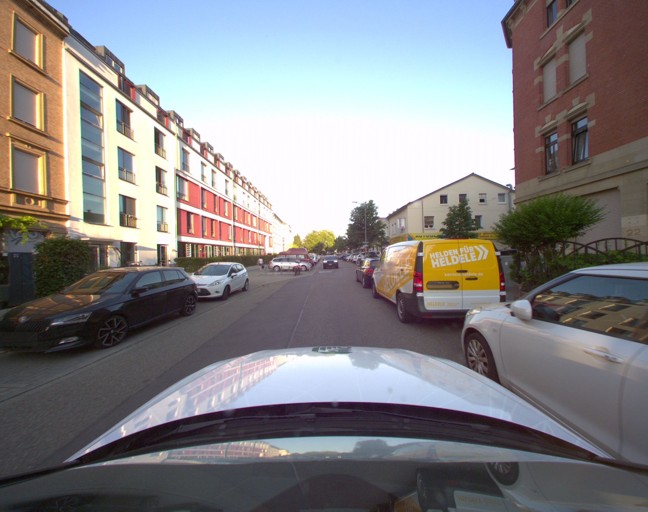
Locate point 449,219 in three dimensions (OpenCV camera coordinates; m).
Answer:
(13.77, -3.98, 27.53)

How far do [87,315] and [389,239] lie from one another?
40596 mm

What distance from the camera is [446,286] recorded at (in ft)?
15.4

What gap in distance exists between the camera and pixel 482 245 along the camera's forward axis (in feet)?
16.0

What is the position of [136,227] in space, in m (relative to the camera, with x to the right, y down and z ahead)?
(-15.58, -2.18, 19.65)

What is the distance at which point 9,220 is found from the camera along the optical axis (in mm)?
11558

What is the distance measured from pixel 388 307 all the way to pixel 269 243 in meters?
60.3

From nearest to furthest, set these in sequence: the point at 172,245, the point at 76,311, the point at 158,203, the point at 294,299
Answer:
the point at 76,311 < the point at 294,299 < the point at 158,203 < the point at 172,245

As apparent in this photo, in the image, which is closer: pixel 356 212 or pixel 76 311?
pixel 76 311

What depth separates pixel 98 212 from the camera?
56.7 feet

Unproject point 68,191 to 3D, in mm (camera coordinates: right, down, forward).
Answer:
(-15650, -3738, 14566)

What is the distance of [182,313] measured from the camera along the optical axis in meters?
7.02

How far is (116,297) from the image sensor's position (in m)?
4.93

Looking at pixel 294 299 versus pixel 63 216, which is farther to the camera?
pixel 63 216

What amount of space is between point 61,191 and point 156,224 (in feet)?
25.1

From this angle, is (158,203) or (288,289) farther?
(158,203)

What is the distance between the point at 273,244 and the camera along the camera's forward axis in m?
68.6

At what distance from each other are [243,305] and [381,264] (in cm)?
497

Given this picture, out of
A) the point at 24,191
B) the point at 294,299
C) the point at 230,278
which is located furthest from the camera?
the point at 24,191

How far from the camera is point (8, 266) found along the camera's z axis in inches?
253

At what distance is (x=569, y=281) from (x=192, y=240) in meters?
31.4

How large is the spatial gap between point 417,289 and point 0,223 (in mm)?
18206

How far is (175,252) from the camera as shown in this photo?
24534 mm
